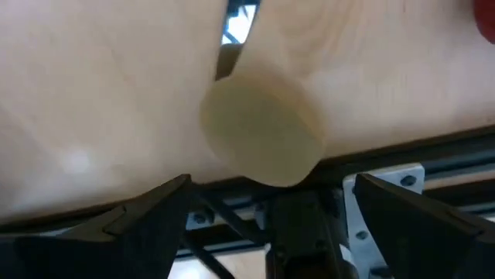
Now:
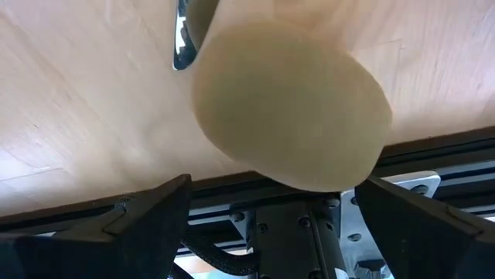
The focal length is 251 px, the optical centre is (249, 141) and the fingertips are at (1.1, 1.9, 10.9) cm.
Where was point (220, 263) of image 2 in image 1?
[244, 231]
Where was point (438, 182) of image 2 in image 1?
[424, 173]
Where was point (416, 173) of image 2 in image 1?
[403, 165]
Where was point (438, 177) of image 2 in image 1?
[422, 167]
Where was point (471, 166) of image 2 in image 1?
[455, 158]
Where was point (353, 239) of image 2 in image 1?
[361, 237]
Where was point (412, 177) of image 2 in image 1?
[400, 168]
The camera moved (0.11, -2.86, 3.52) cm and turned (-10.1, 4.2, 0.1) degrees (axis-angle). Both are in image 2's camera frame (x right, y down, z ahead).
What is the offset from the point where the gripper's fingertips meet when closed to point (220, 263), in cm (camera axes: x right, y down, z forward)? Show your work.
Same point in image 1: (244, 231)
Lens distortion: small
With the camera's turn undone = (244, 231) rotated by (10.1, -4.2, -0.1) degrees = (226, 184)
Parallax in y = 184 - 263 = -79 px
Pixels from centre = 184 - 141 = 43 px
Depth = (focal length * move down - pixels from centre * move ahead) / parallax = (251 * (-2.86) - 43 * 3.52) / (-79) = (-717.86 - 151.36) / (-79) = -869.22 / (-79) = 11.0 cm
Right of the camera = (x - centre x) * depth / focal length = (220 - 249) * 11.0 / 251 = -1.3 cm
Down from the camera = (y - centre y) * depth / focal length = (263 - 141) * 11.0 / 251 = 5.3 cm
Offset = (right, down, depth) - fingertips = (-1.3, 5.3, 11.0) - (1.1, 1.9, 10.9) = (-2.4, 3.4, 0.1) cm
Is that point where the fingertips would close? no
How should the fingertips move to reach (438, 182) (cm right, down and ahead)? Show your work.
Same point in image 1: (424, 173)
Lens distortion: small
With the camera's turn undone = (424, 173) rotated by (10.1, -4.2, -0.1) degrees = (397, 128)
Parallax in y = 128 - 182 = -54 px
Pixels from centre = 128 - 141 = -13 px
Depth = (focal length * move down - pixels from centre * move ahead) / parallax = (251 * (-2.86) - (-13) * 3.52) / (-54) = (-717.86 - (-45.76)) / (-54) = -672.1 / (-54) = 12.4 cm
Right of the camera = (x - centre x) * depth / focal length = (438 - 249) * 12.4 / 251 = 9.3 cm
Down from the camera = (y - centre y) * depth / focal length = (182 - 141) * 12.4 / 251 = 2.0 cm
Offset = (right, down, depth) - fingertips = (9.3, 2.0, 12.4) - (1.1, 1.9, 10.9) = (8.2, 0.1, 1.5) cm
Is that point where the fingertips would close? no
